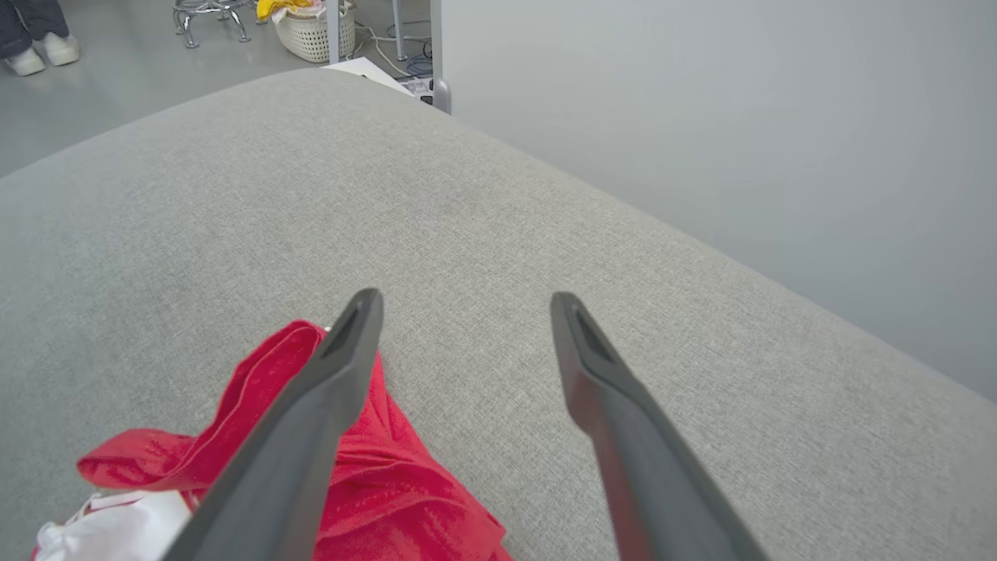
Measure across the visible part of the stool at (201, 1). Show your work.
Actual size ≈ 28.8 cm
Opposite edges: (177, 0), (246, 3)
Size in pixels = sqrt((246 - 177)^2 + (3 - 0)^2) = 69 px
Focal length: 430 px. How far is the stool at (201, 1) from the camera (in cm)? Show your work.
Distance from the camera = focal length * actual size / size in pixels = 430 * 28.8 / 69 = 179.5 cm
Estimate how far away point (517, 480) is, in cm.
20.4
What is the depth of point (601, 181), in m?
0.635
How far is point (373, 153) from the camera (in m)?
0.401
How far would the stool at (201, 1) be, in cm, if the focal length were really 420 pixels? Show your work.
Distance from the camera = focal length * actual size / size in pixels = 420 * 28.8 / 69 = 175.3 cm
